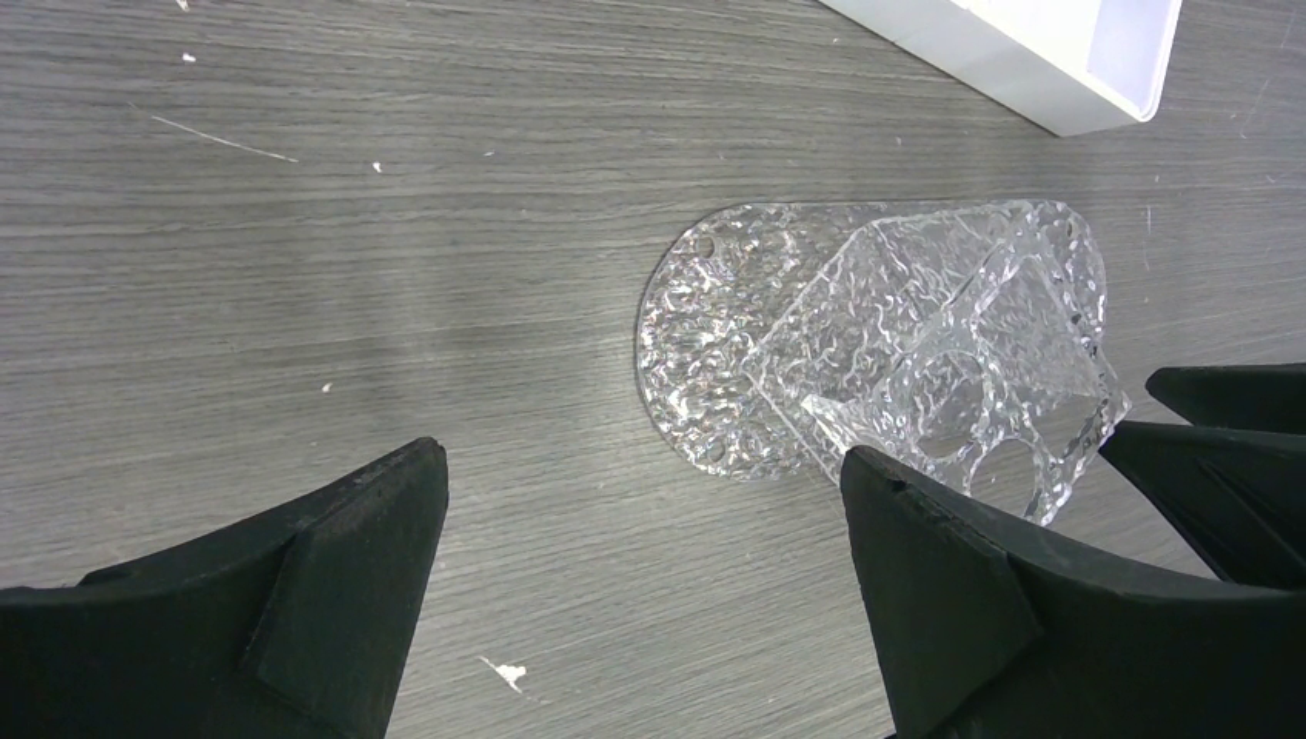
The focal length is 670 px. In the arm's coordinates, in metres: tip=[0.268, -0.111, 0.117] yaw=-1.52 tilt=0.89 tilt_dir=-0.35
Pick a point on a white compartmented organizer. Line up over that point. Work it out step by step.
White compartmented organizer: pixel (1108, 46)
Going straight down, the gripper lands at: (520, 403)
Error right in the picture: about 0.302 m
Error up in the picture: about 0.173 m
Picture right, in the arm's axes = (cos(yaw), sin(yaw)) = (cos(-1.52), sin(-1.52)) = (0.051, -0.999)
Picture up, in the arm's axes = (-sin(yaw), cos(yaw)) = (0.999, 0.051)
Move = error right * picture right + error up * picture up = 0.302 * (0.051, -0.999) + 0.173 * (0.999, 0.051) = (0.188, -0.293) m
Target = tip + move = (0.268, -0.111) + (0.188, -0.293) = (0.456, -0.404) m
Length of the move = sqrt(0.188^2 + (-0.293)^2) = 0.348 m
Lined up already (within 0.02 m)? 0.348 >= 0.02, so no
